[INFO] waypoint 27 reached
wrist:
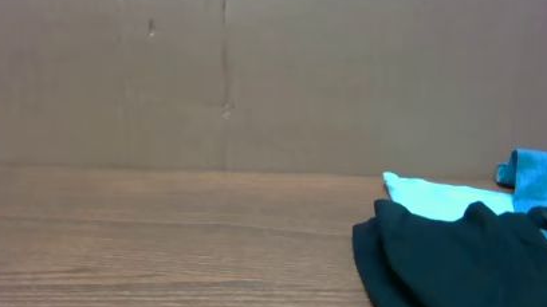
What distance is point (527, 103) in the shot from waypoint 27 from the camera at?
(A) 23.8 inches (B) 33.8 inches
(A)

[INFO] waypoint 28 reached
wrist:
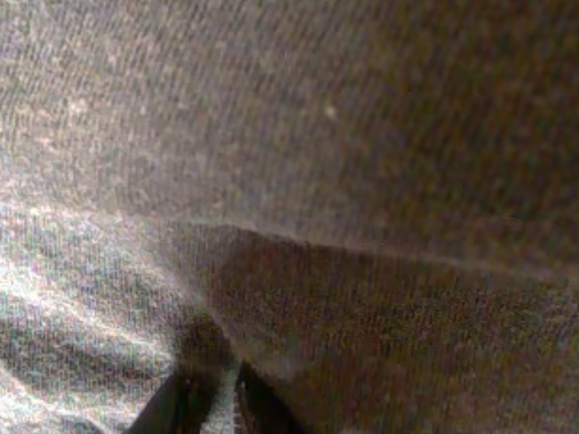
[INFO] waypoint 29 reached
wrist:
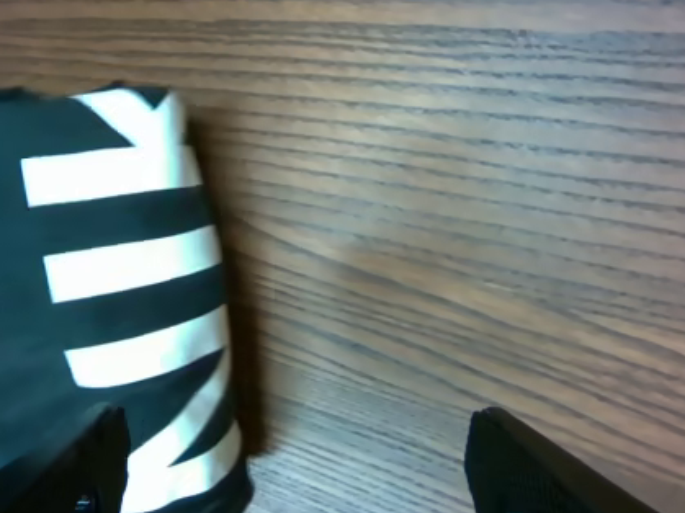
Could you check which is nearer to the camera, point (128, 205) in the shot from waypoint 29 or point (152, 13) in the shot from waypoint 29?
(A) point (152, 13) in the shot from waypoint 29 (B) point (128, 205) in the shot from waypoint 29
(B)

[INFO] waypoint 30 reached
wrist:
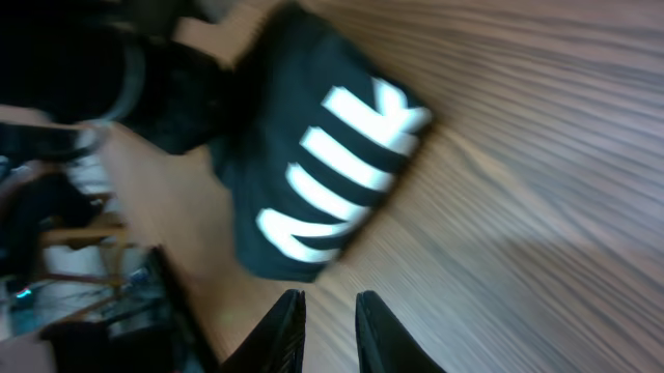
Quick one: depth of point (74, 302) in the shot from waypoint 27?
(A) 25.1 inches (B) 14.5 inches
(B)

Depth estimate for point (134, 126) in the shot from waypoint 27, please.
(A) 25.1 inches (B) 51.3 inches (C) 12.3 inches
(A)

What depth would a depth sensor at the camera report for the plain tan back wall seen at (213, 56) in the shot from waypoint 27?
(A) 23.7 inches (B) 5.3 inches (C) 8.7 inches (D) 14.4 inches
(A)

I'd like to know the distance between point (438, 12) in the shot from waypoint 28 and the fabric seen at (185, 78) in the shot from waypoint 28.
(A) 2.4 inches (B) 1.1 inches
(B)

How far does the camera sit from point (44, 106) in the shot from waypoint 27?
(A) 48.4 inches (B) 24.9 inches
(B)

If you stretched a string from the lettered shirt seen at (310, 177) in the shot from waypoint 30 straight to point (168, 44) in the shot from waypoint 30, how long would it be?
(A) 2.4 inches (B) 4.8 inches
(B)

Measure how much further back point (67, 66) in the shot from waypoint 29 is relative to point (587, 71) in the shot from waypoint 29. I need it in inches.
1.3 inches

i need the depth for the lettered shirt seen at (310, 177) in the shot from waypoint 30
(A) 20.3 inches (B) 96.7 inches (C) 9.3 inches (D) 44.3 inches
(C)

